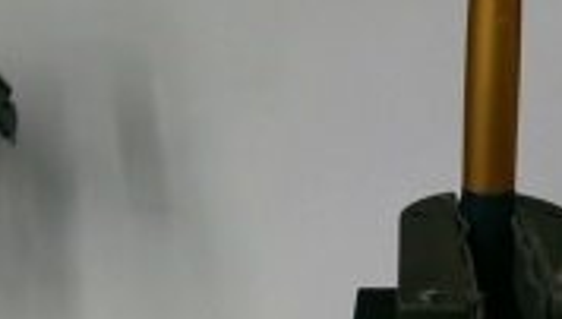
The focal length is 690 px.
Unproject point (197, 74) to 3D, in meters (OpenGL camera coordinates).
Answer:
(-0.049, 0.052, -0.449)

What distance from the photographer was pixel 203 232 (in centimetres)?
36.8

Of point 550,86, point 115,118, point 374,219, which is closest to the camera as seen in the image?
point 374,219

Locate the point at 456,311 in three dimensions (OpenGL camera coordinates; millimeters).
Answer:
(19, -16, -72)

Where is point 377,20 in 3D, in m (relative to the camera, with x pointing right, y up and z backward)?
(0.064, 0.090, -0.446)

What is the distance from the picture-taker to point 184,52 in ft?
1.523

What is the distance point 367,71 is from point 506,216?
13.13 inches

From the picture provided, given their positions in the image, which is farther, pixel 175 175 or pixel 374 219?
pixel 175 175

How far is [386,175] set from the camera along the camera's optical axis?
364 mm

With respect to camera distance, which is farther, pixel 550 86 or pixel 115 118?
pixel 115 118

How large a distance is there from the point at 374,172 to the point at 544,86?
0.370 feet

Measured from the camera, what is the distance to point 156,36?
481 millimetres

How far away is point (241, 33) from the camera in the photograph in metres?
0.465

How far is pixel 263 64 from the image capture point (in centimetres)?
44.2

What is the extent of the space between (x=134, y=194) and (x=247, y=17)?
14.9cm

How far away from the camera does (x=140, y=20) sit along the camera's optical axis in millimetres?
494

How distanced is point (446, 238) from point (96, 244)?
0.315m

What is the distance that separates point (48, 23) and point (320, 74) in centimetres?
20.4

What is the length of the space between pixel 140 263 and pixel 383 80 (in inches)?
6.74

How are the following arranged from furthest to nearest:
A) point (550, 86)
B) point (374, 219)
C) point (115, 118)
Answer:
1. point (115, 118)
2. point (550, 86)
3. point (374, 219)

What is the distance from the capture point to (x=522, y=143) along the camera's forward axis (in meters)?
0.357

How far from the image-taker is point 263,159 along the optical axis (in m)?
0.391
